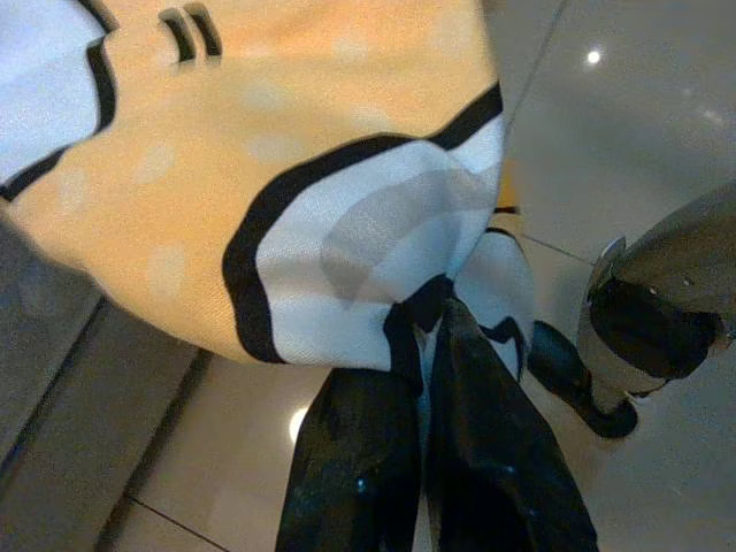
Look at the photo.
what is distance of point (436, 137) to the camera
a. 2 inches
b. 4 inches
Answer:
b
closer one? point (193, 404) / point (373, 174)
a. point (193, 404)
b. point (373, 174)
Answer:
b
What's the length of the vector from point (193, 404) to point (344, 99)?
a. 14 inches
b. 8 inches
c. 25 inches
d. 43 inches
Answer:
c
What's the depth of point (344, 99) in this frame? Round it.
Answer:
4 inches
